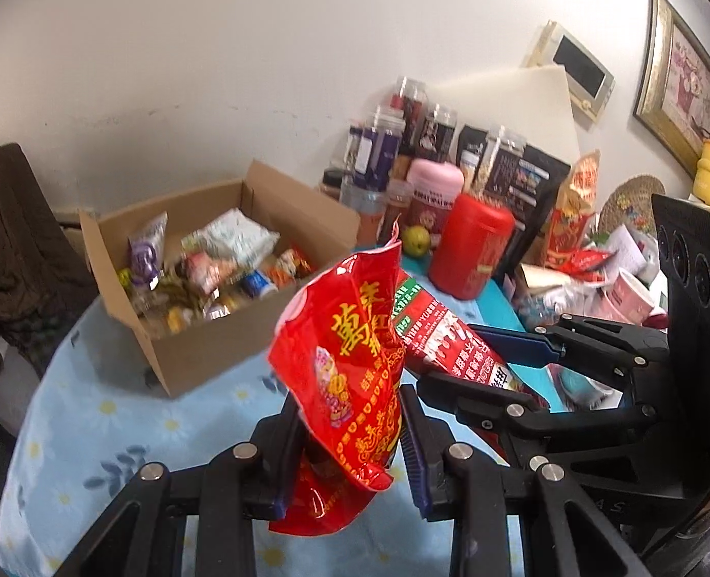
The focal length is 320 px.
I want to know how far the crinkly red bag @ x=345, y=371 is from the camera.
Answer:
Roughly 8.0 centimetres.
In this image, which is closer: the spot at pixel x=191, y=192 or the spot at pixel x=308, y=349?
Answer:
The spot at pixel x=308, y=349.
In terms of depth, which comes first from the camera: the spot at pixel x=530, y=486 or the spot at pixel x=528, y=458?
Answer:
The spot at pixel x=530, y=486.
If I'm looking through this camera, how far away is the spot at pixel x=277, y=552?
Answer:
Roughly 16.3 centimetres.
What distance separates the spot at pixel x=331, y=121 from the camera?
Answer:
Roughly 58.5 centimetres.
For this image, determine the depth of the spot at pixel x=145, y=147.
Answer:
Roughly 57.8 centimetres.
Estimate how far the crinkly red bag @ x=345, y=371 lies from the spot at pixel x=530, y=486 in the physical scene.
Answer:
Roughly 6.0 centimetres.
